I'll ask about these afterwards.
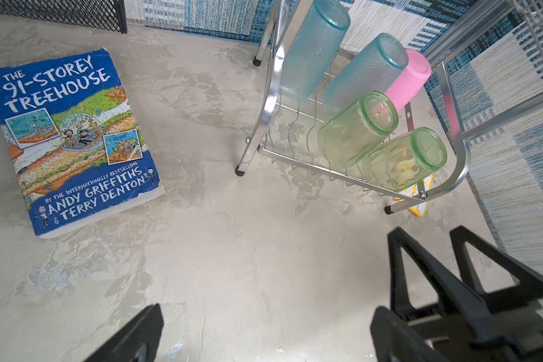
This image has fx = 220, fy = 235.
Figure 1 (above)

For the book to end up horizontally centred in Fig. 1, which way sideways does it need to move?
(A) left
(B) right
B
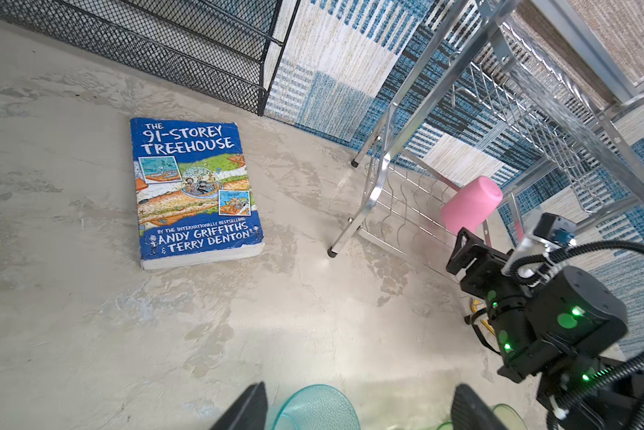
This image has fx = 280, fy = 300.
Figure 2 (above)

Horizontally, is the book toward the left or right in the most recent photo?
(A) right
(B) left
B
